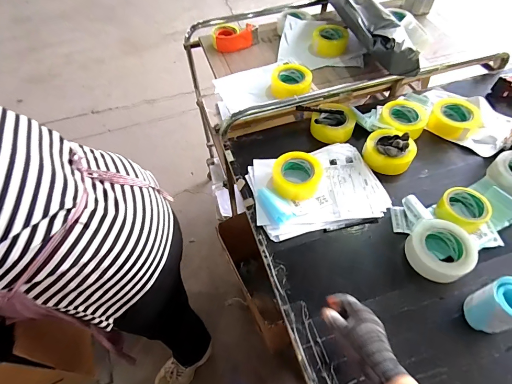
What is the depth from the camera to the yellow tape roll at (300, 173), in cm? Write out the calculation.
Edge pixels: (271, 176), (322, 176)
Real size parallel to the image plane ≈ 13.4 cm
Apparent size = 322 - 271 = 51 px
Focal length ≈ 300 px
Depth = focal length × real size / apparent size = 300 × 13.4 / 51 = 78.8 cm
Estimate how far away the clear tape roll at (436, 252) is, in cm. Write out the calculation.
Edge pixels: (404, 250), (478, 250)
Real size parallel to the image plane ≈ 16.0 cm
Apparent size = 478 - 404 = 74 px
Depth = focal length × real size / apparent size = 300 × 16.0 / 74 = 64.9 cm
